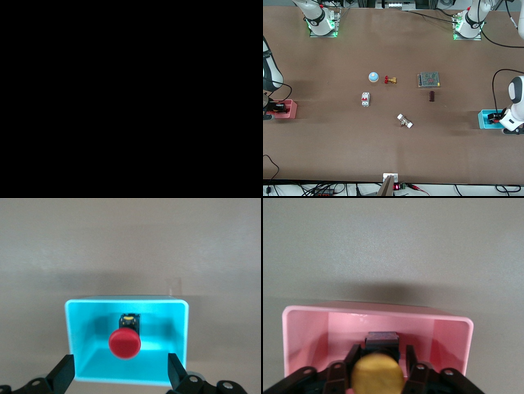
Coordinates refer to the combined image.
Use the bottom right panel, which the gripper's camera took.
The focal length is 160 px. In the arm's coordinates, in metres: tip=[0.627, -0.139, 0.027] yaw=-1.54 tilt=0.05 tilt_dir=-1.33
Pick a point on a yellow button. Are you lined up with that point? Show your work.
Yellow button: pixel (378, 371)
Spot straight below the gripper: (384, 354)
Offset right in the image ~ -0.004 m
Offset up in the image ~ 0.009 m (measured parallel to the ground, though from here the point appears below the landing spot)
Image right, in the arm's axes = (cos(yaw), sin(yaw)) = (cos(-1.54), sin(-1.54)) = (0.031, -1.000)
Image up, in the arm's axes = (-sin(yaw), cos(yaw)) = (1.000, 0.031)
Move = offset right * image right + offset up * image up = -0.004 * (0.031, -1.000) + 0.009 * (1.000, 0.031) = (0.009, 0.004) m
Target = tip + move = (0.627, -0.139) + (0.009, 0.004) = (0.636, -0.135) m
Distance to move = sqrt(0.009**2 + 0.004**2) = 0.010 m
Lined up (within 0.02 m)? 0.010 < 0.02, so yes
